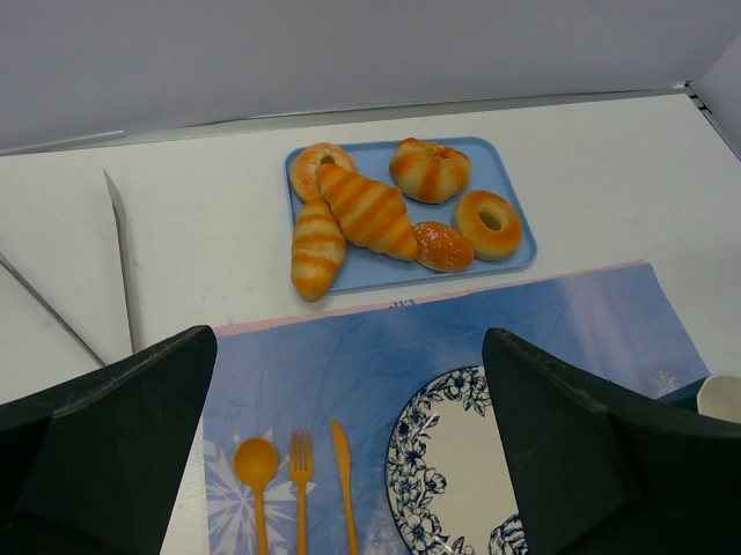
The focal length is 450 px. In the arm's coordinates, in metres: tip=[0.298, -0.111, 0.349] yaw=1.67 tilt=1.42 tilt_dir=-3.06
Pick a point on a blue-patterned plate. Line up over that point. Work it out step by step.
Blue-patterned plate: pixel (419, 463)
Where the gripper would land: (320, 475)
Error right in the image ~ 0.097 m
Error up in the image ~ 0.012 m
Image right, in the arm's axes = (cos(yaw), sin(yaw)) = (cos(1.67), sin(1.67)) = (-0.099, 0.995)
Image up, in the arm's axes = (-sin(yaw), cos(yaw)) = (-0.995, -0.099)
Move = error right * image right + error up * image up = 0.097 * (-0.099, 0.995) + 0.012 * (-0.995, -0.099) = (-0.022, 0.095) m
Target = tip + move = (0.298, -0.111) + (-0.022, 0.095) = (0.276, -0.016) m
Length of the move = sqrt((-0.022)**2 + 0.095**2) = 0.098 m
Already lined up (within 0.02 m)? 0.098 >= 0.02, so no
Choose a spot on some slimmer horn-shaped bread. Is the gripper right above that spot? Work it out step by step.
Slimmer horn-shaped bread: pixel (315, 250)
Where the gripper would land: (320, 475)
Error right in the image ~ -0.018 m
Error up in the image ~ 0.225 m
Image right, in the arm's axes = (cos(yaw), sin(yaw)) = (cos(1.67), sin(1.67)) = (-0.099, 0.995)
Image up, in the arm's axes = (-sin(yaw), cos(yaw)) = (-0.995, -0.099)
Move = error right * image right + error up * image up = -0.018 * (-0.099, 0.995) + 0.225 * (-0.995, -0.099) = (-0.222, -0.040) m
Target = tip + move = (0.298, -0.111) + (-0.222, -0.040) = (0.076, -0.151) m
Length of the move = sqrt((-0.222)**2 + (-0.040)**2) = 0.226 m
Lined up (within 0.02 m)? 0.226 >= 0.02, so no
